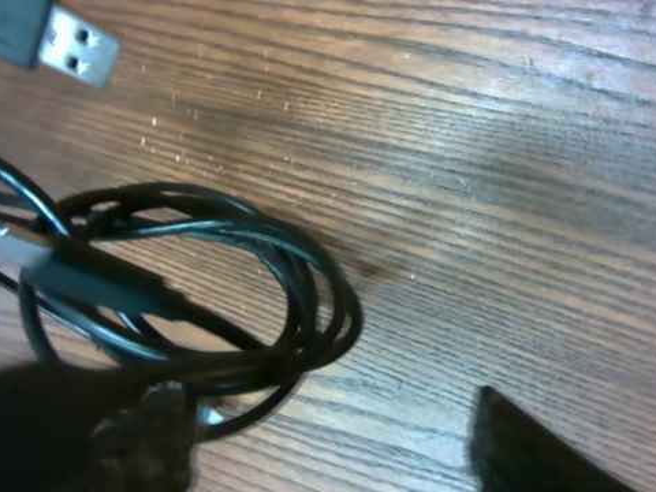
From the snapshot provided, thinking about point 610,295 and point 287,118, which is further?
point 287,118

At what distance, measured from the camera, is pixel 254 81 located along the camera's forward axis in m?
0.173

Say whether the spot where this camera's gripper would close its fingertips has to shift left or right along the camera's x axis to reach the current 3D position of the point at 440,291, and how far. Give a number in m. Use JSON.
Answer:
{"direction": "right", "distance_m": 0.038}

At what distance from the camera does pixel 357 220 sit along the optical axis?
0.166 meters

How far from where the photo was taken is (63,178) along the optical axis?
222mm

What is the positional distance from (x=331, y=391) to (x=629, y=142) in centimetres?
13.7

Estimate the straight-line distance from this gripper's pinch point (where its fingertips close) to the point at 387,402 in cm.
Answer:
8.5

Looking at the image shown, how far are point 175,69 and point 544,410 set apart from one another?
194 mm

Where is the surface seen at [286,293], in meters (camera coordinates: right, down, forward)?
(-0.016, 0.019, 0.178)

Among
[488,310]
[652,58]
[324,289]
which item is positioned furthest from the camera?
[324,289]

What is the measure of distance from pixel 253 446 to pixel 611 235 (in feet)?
0.553

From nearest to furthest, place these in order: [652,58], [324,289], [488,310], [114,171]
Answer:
[652,58] < [488,310] < [324,289] < [114,171]

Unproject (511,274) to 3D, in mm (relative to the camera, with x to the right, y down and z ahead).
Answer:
(62, 9, 147)

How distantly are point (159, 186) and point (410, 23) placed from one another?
12.3 cm

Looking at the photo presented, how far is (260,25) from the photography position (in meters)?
0.168

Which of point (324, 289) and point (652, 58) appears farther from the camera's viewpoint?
point (324, 289)

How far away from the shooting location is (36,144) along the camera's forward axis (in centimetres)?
22.6

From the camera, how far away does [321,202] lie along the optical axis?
0.558ft

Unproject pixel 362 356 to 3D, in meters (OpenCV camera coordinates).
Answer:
(0.014, 0.043, 0.174)

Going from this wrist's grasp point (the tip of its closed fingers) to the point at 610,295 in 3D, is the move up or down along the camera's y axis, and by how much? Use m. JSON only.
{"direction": "up", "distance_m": 0.018}

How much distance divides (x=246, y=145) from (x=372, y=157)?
2.09 inches

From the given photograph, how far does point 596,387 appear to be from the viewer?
14.3 centimetres

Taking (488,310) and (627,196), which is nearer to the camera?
(627,196)

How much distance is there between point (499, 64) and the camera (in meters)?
0.139

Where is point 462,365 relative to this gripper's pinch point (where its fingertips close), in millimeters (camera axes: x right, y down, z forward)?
(46, 9, 64)

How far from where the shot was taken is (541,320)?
5.74 inches

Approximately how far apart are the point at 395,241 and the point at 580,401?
82 millimetres
